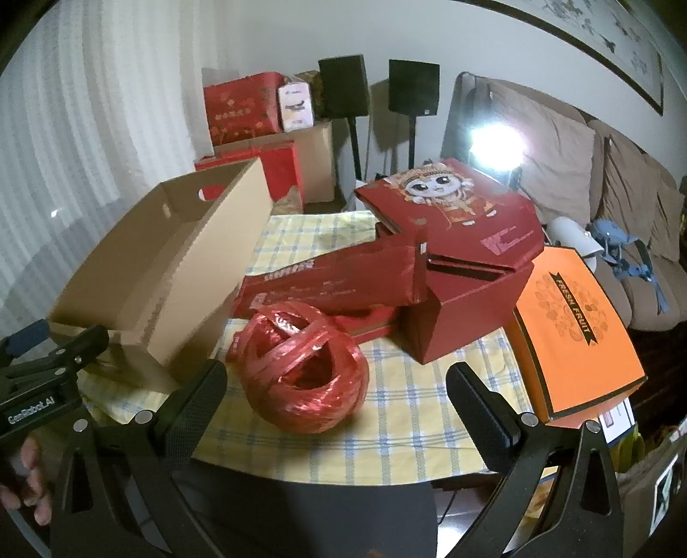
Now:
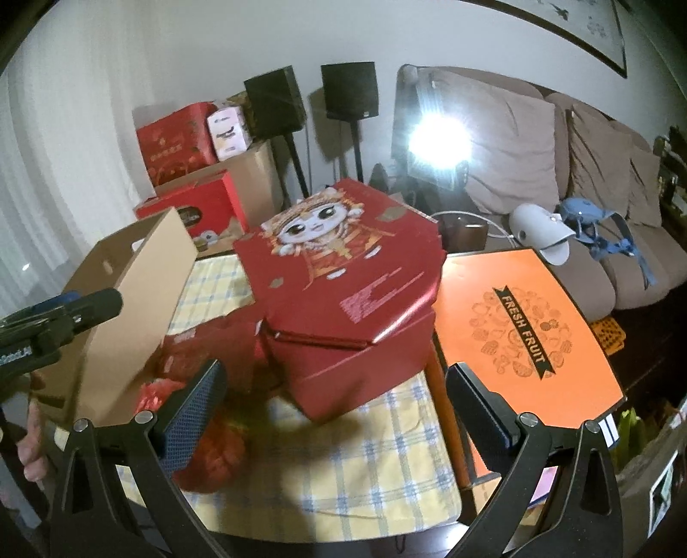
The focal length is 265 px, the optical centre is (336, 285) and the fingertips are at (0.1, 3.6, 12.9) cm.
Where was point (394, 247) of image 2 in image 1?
[506, 213]
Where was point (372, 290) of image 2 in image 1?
[501, 237]
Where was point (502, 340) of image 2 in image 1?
[559, 311]
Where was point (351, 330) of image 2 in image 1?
[495, 260]
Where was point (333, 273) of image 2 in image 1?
[466, 222]
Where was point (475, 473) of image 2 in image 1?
[552, 409]
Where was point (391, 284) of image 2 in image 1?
[513, 235]
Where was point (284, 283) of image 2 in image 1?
[428, 222]
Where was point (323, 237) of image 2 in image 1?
[447, 196]
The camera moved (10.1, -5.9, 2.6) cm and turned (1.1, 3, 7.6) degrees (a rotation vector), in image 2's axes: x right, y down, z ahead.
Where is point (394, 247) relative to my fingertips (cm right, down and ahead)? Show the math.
Same point in image 1: (506, 213)
Lens distortion: too large to triangulate
Depth ~ 19.7 cm
Right of the camera = (x - centre x) * depth / focal length = (394 - 336) * 19.7 / 265 = 4.3 cm
Down from the camera = (y - centre y) * depth / focal length = (247 - 285) * 19.7 / 265 = -2.8 cm
From the fingertips = (right, down, depth) - fingertips = (4.3, -2.8, 19.7) - (0.1, 3.6, 12.9) = (4.2, -6.4, 6.8) cm
Is that point where the fingertips would close? no
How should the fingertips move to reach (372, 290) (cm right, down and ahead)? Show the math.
Same point in image 1: (501, 237)
Lens distortion: too large to triangulate
Depth ~ 17.6 cm
Right of the camera = (x - centre x) * depth / focal length = (372 - 336) * 17.6 / 265 = 2.4 cm
Down from the camera = (y - centre y) * depth / focal length = (290 - 285) * 17.6 / 265 = 0.3 cm
From the fingertips = (right, down, depth) - fingertips = (2.4, 0.3, 17.6) - (0.1, 3.6, 12.9) = (2.3, -3.3, 4.7) cm
Is that point where the fingertips would close? no
